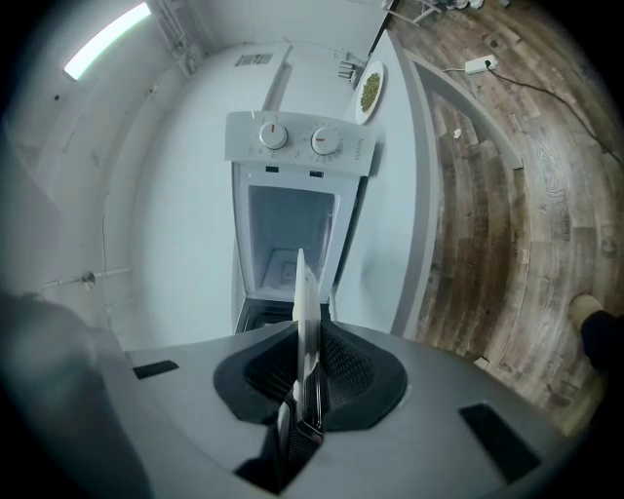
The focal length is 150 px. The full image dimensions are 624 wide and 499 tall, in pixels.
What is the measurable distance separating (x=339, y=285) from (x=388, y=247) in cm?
21.3

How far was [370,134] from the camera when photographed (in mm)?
188

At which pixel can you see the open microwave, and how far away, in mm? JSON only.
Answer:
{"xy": [293, 225], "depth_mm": 567}

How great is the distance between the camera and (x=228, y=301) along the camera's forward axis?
54.18 inches

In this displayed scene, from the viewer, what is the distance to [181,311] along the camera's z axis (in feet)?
4.27

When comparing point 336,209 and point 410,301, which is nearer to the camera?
point 410,301

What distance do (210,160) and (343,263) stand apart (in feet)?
5.83

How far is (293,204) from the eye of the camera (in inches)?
20.62

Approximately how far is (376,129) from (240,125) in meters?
0.24

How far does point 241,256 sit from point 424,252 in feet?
1.14

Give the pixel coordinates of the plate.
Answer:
[303,293]

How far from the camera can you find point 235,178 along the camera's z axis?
24.1 centimetres

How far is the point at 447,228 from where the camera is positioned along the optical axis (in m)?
0.70

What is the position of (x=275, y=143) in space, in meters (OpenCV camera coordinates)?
(-0.054, -0.156, 0.186)

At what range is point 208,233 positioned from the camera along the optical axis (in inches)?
51.37

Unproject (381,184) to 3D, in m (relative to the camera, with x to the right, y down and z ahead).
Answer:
(0.109, -0.104, 0.211)

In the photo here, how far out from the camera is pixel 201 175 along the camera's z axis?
1.25 meters

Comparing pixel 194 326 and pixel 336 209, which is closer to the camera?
pixel 336 209

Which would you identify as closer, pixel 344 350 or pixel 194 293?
pixel 344 350
